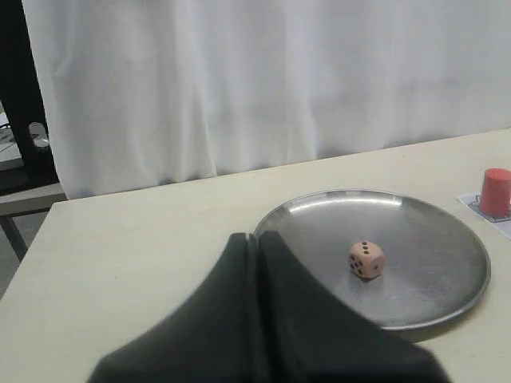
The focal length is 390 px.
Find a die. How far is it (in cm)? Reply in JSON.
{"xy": [367, 258], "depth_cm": 39.9}
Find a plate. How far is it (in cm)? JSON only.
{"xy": [431, 238], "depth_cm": 46.2}
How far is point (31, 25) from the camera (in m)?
0.554
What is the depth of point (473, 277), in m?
0.393
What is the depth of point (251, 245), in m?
0.106
